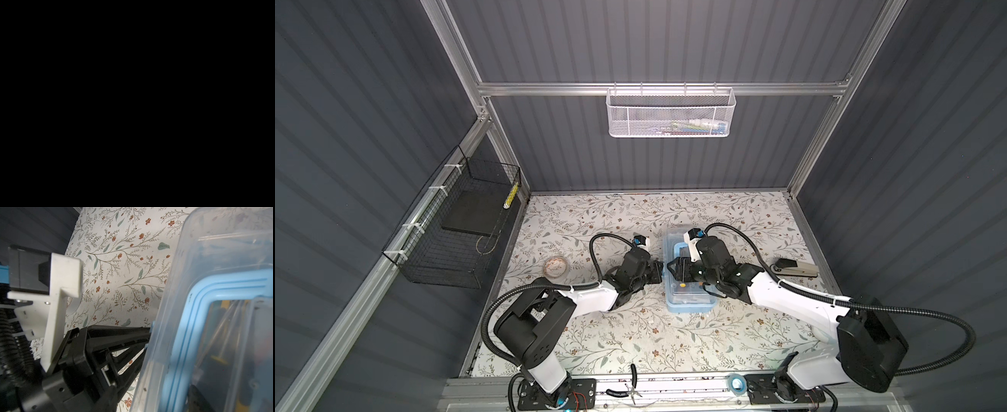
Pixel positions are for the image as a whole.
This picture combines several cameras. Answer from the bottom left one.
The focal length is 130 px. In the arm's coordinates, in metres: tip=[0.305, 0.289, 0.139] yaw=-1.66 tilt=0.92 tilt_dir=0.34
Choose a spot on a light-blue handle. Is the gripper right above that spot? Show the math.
Light-blue handle: pixel (195, 304)
Spot straight below the gripper: (192, 379)
Error right in the picture ≈ 0.038 m
Error up in the picture ≈ 0.053 m
Picture right, in the arm's axes = (cos(yaw), sin(yaw)) = (cos(-1.66), sin(-1.66)) = (-0.089, -0.996)
Picture up, in the arm's axes = (-sin(yaw), cos(yaw)) = (0.996, -0.089)
Move = error right × picture right + error up × picture up = 0.038 × (-0.089, -0.996) + 0.053 × (0.996, -0.089) = (0.049, -0.043) m
Goal = tip + move = (0.305, 0.289) + (0.049, -0.043) = (0.354, 0.246) m
Distance to move = √(0.049² + (-0.043)²) = 0.065 m
Lined up (within 0.02 m)? 0.065 ≥ 0.02, so no
